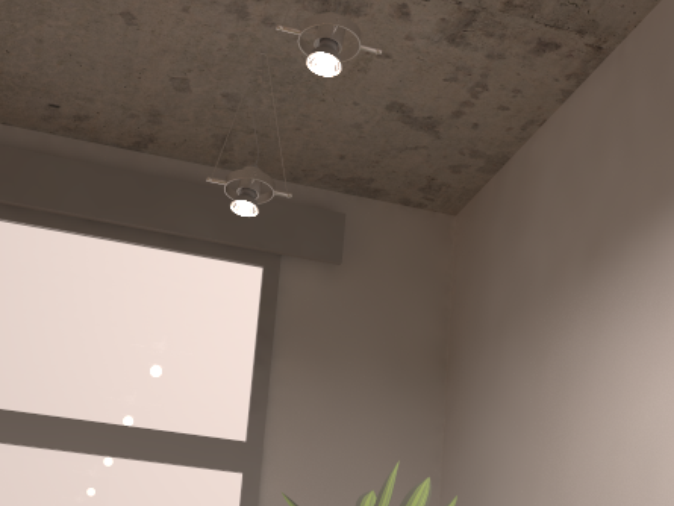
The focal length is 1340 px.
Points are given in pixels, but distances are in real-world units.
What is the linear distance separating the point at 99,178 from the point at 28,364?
2.08 feet

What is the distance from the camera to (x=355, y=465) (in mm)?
4297

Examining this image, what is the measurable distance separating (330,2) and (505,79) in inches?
22.5

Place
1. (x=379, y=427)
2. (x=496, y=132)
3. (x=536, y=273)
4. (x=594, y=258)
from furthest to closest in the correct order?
(x=379, y=427), (x=496, y=132), (x=536, y=273), (x=594, y=258)

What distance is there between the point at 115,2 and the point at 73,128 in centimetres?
79

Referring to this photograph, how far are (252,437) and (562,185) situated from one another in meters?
1.27

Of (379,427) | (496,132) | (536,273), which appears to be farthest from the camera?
(379,427)

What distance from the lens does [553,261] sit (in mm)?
3742

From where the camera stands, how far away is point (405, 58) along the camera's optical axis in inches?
148

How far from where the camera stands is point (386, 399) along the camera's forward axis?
4.40m

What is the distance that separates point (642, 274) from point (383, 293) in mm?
1484

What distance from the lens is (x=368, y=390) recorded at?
4.40m

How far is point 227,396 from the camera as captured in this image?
4259 millimetres

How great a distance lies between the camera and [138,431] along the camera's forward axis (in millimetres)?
4140

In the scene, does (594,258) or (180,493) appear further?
(180,493)

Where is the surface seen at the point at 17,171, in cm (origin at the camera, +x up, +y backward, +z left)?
(24, -429, 97)

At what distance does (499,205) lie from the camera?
4282 mm

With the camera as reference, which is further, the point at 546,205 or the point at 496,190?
the point at 496,190

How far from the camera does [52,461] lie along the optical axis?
4.05 m

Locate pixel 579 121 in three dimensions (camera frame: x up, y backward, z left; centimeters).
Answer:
(37, -375, -68)

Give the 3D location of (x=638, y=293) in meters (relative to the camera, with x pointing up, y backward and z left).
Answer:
(-0.09, -3.18, -0.72)

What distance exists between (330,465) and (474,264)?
32.0 inches

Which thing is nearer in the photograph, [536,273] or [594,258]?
[594,258]
